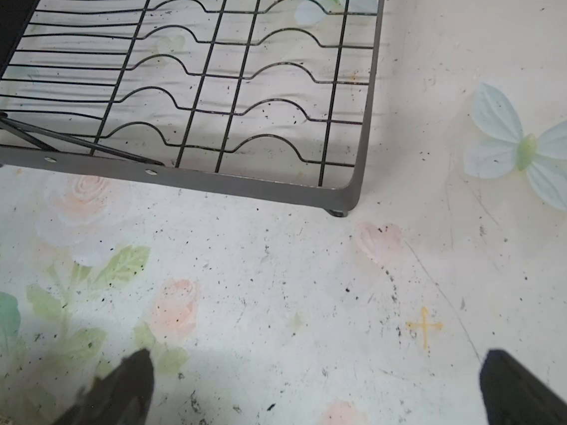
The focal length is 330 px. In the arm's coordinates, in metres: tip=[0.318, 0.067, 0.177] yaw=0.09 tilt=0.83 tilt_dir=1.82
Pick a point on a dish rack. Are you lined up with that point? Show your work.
Dish rack: pixel (162, 43)
Where the gripper would land if it went straight down: (353, 332)
Error right in the picture ≈ -0.178 m
Error up in the picture ≈ 0.254 m
Picture right, in the arm's axes = (cos(yaw), sin(yaw)) = (cos(0.09), sin(0.09)) = (0.996, 0.090)
Picture up, in the arm's axes = (-sin(yaw), cos(yaw)) = (-0.090, 0.996)
Move = error right × picture right + error up × picture up = -0.178 × (0.996, 0.090) + 0.254 × (-0.090, 0.996) = (-0.200, 0.237) m
Target = tip + move = (0.318, 0.067) + (-0.200, 0.237) = (0.118, 0.304) m
Distance to move = √((-0.200)² + 0.237²) = 0.310 m
Lined up (within 0.02 m)? 0.310 ≥ 0.02, so no
